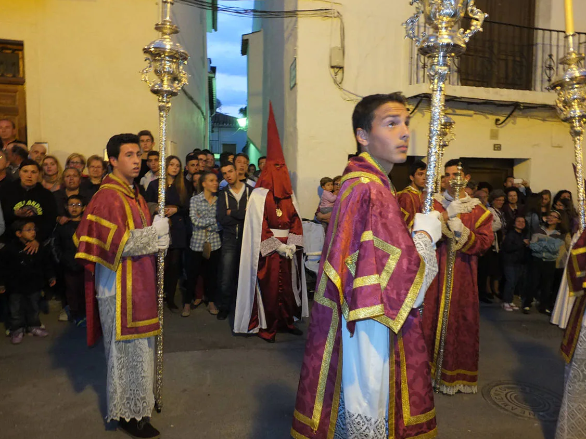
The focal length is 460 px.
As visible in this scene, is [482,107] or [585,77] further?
[482,107]

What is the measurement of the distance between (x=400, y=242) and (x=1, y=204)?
4.74 m

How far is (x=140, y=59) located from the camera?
321 inches

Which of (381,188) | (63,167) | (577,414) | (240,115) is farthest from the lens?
(240,115)

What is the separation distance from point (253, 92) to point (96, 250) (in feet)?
38.1

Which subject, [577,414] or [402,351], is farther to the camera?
[577,414]

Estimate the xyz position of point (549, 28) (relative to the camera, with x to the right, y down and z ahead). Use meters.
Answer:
(5.33, -3.97, 9.65)

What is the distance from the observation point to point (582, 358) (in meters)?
3.04

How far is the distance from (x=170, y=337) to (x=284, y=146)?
5.37m

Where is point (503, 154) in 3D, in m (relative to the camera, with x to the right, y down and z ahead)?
(4.35, -1.36, 9.61)

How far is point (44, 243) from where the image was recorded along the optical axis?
5526 millimetres

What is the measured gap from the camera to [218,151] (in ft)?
116

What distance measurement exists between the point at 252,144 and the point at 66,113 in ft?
26.7

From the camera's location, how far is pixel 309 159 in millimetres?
8672

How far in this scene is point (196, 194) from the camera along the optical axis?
22.3 ft

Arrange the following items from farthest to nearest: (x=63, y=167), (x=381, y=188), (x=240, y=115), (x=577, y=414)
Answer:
1. (x=240, y=115)
2. (x=63, y=167)
3. (x=577, y=414)
4. (x=381, y=188)

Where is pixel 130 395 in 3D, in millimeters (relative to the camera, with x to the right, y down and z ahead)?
(-1153, 1255, 3268)

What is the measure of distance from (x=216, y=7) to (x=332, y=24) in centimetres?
225

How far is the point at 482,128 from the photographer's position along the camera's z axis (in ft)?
31.1

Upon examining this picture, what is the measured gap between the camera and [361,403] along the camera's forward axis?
6.89 ft

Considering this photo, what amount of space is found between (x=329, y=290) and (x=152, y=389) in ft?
6.57

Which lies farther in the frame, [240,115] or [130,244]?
[240,115]

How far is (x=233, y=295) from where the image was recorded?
6.45m
